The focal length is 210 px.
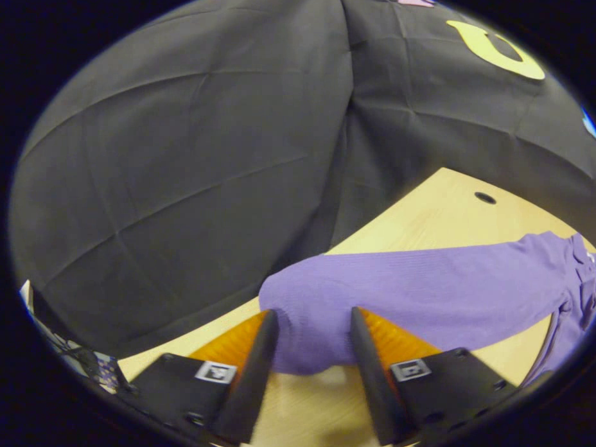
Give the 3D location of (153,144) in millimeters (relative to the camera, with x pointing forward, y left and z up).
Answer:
(239, 229, 140)

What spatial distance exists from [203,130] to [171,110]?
2.89 inches

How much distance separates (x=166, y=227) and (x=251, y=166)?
20.2cm

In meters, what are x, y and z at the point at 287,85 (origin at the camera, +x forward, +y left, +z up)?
(0.304, 0.026, 0.296)

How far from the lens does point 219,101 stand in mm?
265

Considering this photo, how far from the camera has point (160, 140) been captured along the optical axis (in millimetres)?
245

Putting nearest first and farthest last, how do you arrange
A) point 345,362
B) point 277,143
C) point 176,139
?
1. point 345,362
2. point 176,139
3. point 277,143

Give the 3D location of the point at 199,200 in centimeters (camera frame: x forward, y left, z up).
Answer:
(33.1, 17.4, 4.7)

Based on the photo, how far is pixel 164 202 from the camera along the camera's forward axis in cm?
29.1

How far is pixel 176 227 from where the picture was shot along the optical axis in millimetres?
322

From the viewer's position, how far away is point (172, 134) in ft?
0.822

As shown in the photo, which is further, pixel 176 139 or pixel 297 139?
pixel 297 139

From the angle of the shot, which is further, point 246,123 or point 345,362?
point 246,123

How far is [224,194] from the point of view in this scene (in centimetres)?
35.8

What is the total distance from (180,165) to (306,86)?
0.947ft

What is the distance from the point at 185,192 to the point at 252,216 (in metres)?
0.149

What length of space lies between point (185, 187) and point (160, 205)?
57 mm

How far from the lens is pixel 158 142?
244 millimetres

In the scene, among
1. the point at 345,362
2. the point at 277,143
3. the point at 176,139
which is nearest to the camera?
the point at 345,362

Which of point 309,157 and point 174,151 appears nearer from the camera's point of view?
point 174,151

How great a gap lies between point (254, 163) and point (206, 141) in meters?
0.104

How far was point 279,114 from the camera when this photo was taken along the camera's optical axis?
33.6 centimetres

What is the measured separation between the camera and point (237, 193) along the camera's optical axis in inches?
14.66
